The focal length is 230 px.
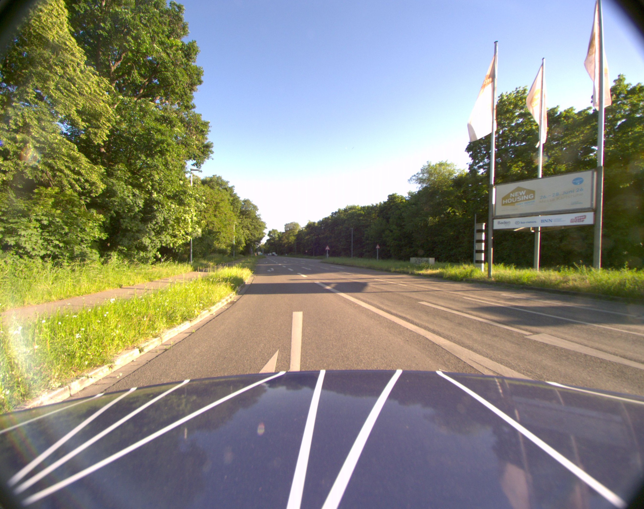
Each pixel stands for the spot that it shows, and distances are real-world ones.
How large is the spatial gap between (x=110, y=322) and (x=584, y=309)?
37.9 feet

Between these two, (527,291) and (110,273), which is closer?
(527,291)

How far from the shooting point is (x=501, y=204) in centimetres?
1049

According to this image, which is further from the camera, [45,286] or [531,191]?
[531,191]

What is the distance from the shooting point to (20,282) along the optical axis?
7.32 meters

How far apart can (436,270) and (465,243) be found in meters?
18.7

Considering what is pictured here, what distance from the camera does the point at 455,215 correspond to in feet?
112

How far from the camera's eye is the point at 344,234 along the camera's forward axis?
215 ft

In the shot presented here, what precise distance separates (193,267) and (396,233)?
3510 centimetres

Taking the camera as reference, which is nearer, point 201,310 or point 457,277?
point 201,310

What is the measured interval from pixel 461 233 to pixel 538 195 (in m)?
25.1

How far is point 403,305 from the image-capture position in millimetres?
7102

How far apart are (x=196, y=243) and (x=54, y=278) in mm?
13840

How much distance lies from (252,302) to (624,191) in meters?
30.7

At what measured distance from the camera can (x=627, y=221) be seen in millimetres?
19494

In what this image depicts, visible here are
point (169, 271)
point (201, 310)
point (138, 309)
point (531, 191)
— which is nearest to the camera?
point (138, 309)

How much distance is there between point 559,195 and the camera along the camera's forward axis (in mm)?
9179

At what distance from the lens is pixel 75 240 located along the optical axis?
33.2 feet

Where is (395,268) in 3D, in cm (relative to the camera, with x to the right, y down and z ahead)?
(583, 95, 1819)

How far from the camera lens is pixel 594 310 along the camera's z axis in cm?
623

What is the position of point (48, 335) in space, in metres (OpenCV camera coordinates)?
(-4.17, 1.19, 3.43)

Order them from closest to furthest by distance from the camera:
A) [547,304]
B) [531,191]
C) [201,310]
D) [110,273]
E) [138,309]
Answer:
1. [138,309]
2. [201,310]
3. [547,304]
4. [531,191]
5. [110,273]

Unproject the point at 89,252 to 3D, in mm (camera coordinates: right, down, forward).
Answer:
(-11216, -226, 10827)
